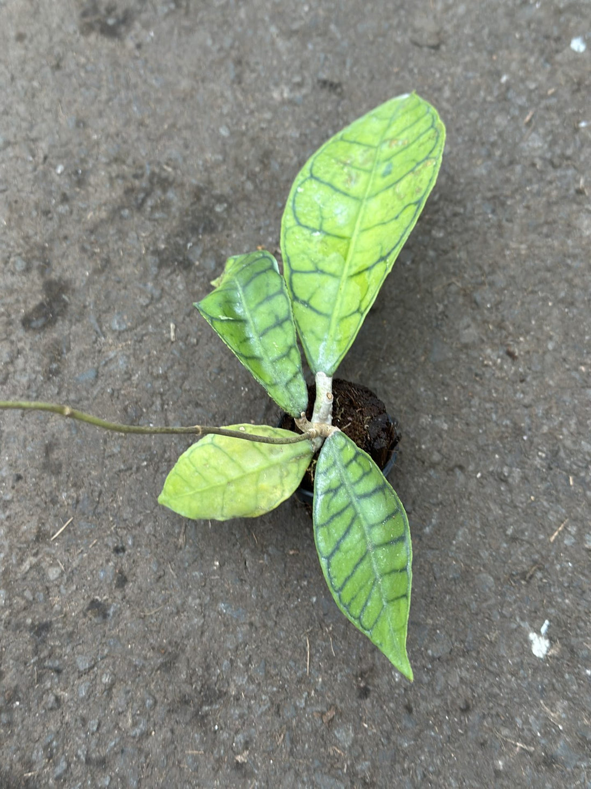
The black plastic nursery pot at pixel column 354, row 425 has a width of 0.07 m.
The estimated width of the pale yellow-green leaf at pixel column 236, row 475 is 0.05 m.
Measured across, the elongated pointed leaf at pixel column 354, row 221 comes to 0.07 m.
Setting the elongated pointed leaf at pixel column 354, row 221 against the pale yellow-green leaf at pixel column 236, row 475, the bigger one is the elongated pointed leaf.
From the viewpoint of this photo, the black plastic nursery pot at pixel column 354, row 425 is 0.44 m away.
